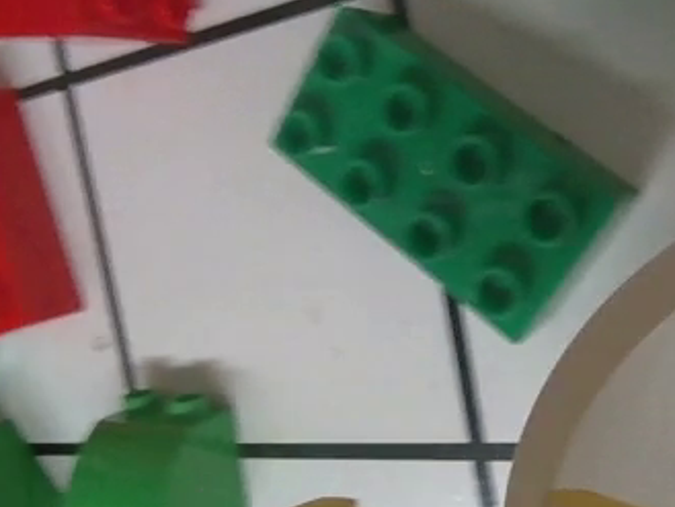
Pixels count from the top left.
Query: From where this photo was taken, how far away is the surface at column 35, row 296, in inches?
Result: 8.6in
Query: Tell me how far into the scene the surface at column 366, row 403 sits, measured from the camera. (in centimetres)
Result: 18.4cm
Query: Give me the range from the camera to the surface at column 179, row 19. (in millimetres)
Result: 183mm
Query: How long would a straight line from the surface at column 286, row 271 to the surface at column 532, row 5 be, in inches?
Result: 3.2in
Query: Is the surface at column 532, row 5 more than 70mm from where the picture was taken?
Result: yes
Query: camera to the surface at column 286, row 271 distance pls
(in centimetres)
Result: 19.0cm
